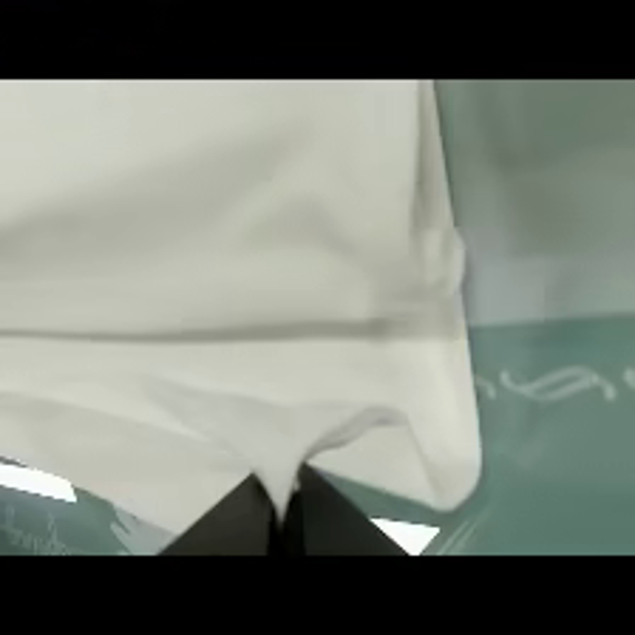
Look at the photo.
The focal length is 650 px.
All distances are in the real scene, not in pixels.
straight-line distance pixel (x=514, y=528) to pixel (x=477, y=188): 116 mm
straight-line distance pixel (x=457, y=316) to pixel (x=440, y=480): 65 mm
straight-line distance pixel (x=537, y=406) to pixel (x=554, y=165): 73 mm
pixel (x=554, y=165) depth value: 175 mm
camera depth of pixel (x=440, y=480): 236 mm
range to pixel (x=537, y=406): 203 mm
